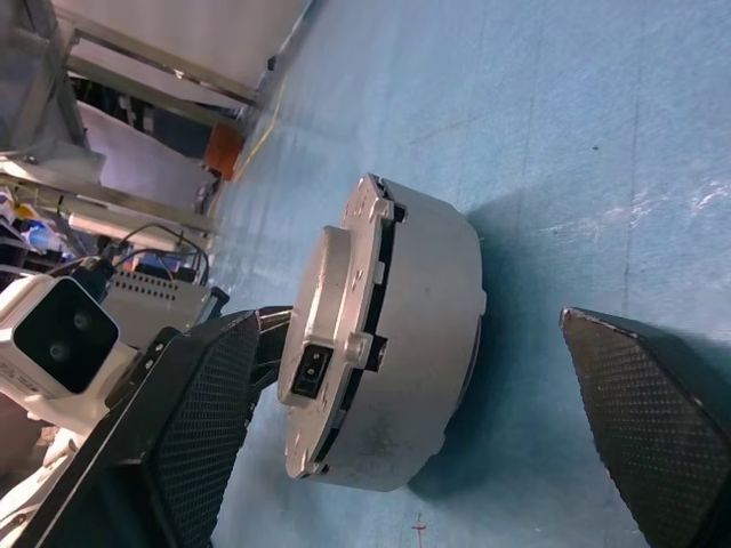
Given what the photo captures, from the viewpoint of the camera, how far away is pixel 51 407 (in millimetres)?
193

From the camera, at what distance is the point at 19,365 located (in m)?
0.18

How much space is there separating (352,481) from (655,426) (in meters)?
0.08

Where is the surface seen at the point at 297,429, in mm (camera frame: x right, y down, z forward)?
(-18, 46, 132)

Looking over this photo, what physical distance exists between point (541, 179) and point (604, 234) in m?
0.03

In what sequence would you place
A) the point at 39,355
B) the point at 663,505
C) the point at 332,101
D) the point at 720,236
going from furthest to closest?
the point at 332,101 > the point at 39,355 > the point at 720,236 > the point at 663,505

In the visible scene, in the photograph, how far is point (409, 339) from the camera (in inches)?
4.35

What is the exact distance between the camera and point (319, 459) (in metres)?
0.12

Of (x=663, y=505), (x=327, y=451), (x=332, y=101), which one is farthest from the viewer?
(x=332, y=101)

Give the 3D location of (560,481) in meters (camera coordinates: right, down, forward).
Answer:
(0.046, 0.048, 0.102)

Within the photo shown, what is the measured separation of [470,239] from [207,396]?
0.08 m

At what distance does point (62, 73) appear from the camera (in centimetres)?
89.5

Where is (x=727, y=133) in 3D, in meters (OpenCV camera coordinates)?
(0.077, -0.029, 0.093)

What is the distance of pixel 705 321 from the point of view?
3.49 inches

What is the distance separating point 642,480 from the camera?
0.07m

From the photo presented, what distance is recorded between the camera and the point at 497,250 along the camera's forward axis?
5.78 inches

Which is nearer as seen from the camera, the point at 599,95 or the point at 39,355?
the point at 599,95

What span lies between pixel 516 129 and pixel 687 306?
3.36 inches

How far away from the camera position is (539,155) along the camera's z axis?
140 millimetres

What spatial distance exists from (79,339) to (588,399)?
20.1 centimetres

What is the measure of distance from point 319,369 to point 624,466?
0.230 feet

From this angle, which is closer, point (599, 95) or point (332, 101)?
point (599, 95)

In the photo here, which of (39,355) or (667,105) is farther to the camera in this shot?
(39,355)
